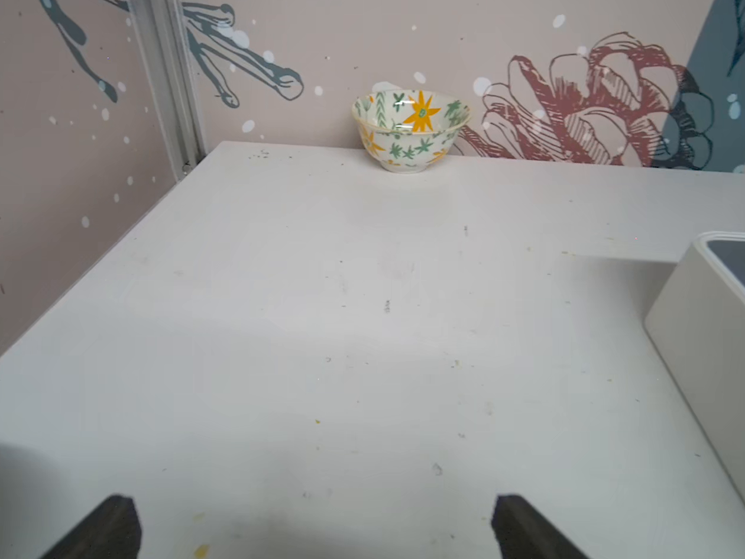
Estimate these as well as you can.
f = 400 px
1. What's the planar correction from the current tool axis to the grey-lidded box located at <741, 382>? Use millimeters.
right by 193 millimetres and down by 31 millimetres
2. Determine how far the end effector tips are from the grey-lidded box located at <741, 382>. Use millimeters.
212 millimetres
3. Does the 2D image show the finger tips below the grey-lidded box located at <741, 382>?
yes
